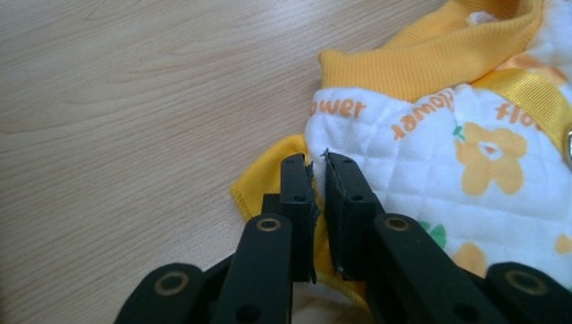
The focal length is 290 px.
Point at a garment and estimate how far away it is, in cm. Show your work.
Pixel: (458, 158)
Opposite edges: (277, 143), (553, 143)
Apparent size = 553 − 277 = 276 px
Physical size ≈ 10.0 cm
Distance from the camera = focal length × physical size / apparent size = 290 × 10.0 / 276 = 10.5 cm
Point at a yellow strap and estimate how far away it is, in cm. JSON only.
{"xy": [521, 85], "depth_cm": 11.4}
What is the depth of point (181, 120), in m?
0.130
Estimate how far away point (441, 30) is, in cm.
13.1
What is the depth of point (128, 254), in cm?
10.5
